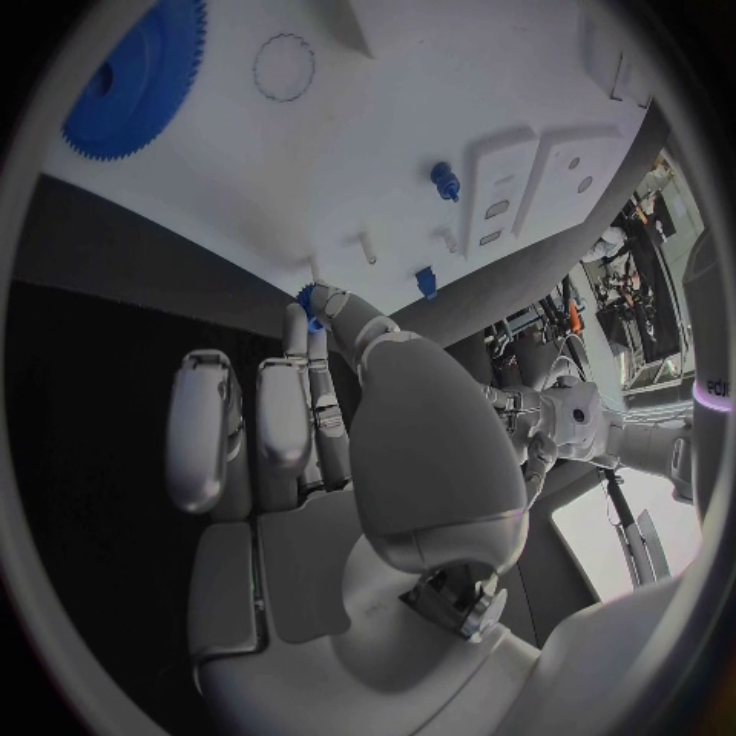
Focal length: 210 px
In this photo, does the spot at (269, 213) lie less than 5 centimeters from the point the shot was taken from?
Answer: no
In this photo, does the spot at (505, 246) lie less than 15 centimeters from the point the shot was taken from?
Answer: no
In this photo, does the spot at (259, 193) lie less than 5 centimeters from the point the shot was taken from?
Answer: no
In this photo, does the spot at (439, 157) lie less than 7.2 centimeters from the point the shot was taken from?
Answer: no
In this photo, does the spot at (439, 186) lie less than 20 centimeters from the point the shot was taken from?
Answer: yes
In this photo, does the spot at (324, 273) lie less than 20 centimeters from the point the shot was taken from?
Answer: yes
